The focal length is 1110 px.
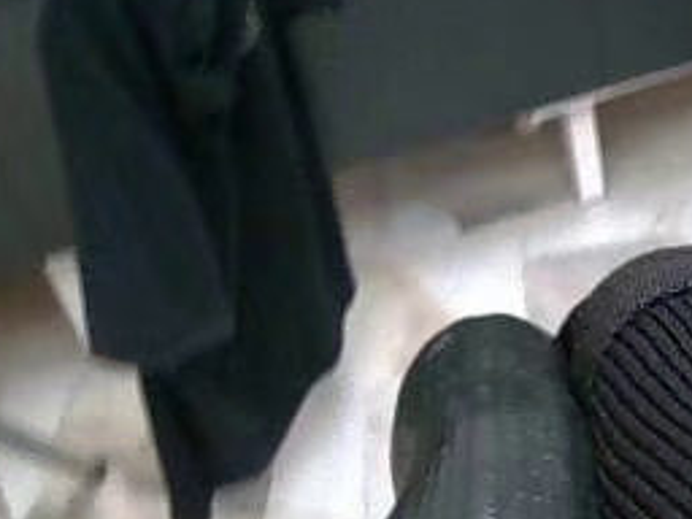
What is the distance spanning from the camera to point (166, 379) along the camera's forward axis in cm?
99.2

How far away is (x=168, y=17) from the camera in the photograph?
31.64 inches

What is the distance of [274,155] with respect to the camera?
0.951 meters

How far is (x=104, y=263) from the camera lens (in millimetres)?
815

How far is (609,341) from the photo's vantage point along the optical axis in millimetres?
82

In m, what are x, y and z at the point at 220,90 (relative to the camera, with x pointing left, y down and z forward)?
(0.091, -0.126, 0.848)

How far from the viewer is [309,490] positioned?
1.237 meters

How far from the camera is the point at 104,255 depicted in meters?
0.811

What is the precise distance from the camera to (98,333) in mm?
837

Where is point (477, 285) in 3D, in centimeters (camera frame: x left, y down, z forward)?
(-17.6, 3.5, 146.2)

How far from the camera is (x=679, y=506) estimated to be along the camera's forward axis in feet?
0.217

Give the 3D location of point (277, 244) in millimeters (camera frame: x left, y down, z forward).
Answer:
(59, -12, 997)
